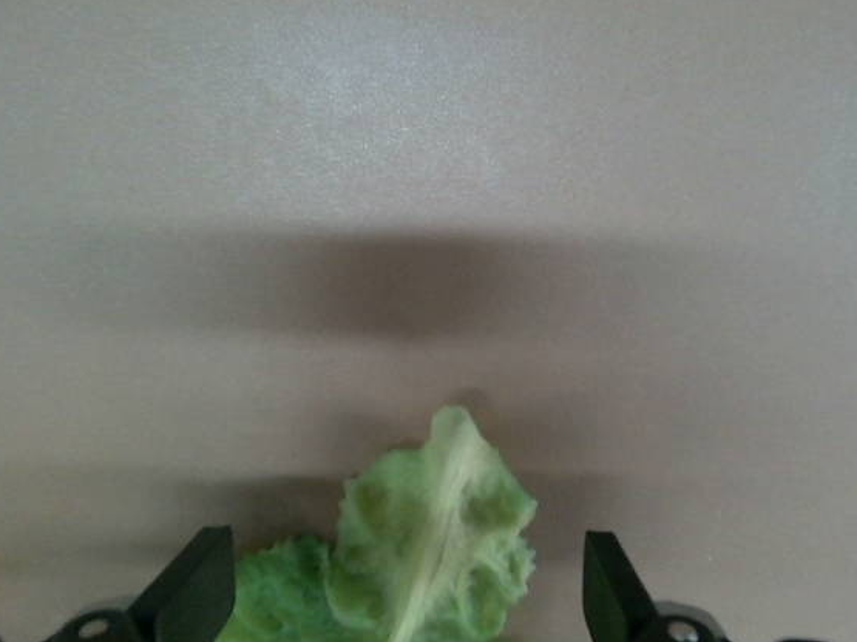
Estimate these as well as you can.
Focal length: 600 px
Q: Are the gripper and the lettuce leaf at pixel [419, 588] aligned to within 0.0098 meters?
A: no
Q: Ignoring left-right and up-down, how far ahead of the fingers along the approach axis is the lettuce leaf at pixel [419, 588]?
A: Around 1.3 centimeters to go.
